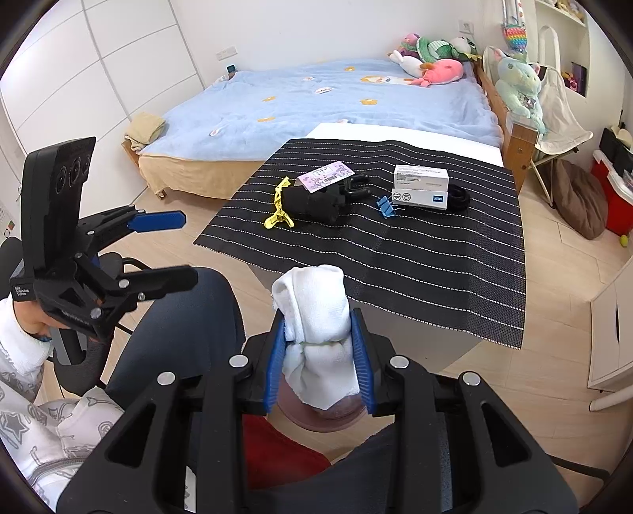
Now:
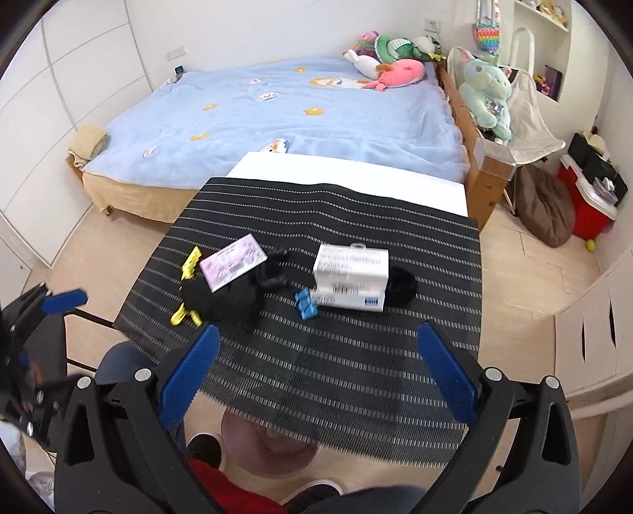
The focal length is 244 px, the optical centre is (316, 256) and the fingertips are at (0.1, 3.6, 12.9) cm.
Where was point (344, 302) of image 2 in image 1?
[417, 200]
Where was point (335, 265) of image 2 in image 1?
[409, 172]
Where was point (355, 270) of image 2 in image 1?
[425, 174]
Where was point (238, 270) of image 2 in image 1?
[332, 179]
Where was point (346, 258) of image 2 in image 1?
[417, 170]
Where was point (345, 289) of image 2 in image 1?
[417, 190]
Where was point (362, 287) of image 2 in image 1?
[430, 190]
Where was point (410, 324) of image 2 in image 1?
[468, 224]
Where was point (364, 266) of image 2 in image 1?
[431, 173]
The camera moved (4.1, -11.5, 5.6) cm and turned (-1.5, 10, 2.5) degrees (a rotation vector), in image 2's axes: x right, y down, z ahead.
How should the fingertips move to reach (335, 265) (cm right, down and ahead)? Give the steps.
In image 1: (409, 172)
Lens distortion: too large to triangulate
Estimated depth ~ 21.2 cm
Right of the camera = (x - centre x) * depth / focal length = (335 - 316) * 21.2 / 244 = 1.7 cm
Down from the camera = (y - centre y) * depth / focal length = (265 - 256) * 21.2 / 244 = 0.8 cm
From the fingertips = (right, down, depth) - fingertips = (1.7, 0.8, 21.2) - (0.1, 3.6, 12.9) = (1.6, -2.8, 8.3) cm
Would the fingertips close on that exact spot? no
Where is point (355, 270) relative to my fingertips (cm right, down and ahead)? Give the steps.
In image 1: (425, 174)
Lens distortion: too large to triangulate
Estimated depth ~ 20.6 cm
Right of the camera = (x - centre x) * depth / focal length = (355 - 316) * 20.6 / 244 = 3.3 cm
Down from the camera = (y - centre y) * depth / focal length = (270 - 256) * 20.6 / 244 = 1.2 cm
From the fingertips = (right, down, depth) - fingertips = (3.3, 1.2, 20.6) - (0.1, 3.6, 12.9) = (3.2, -2.4, 7.7) cm
Would the fingertips close on that exact spot? no
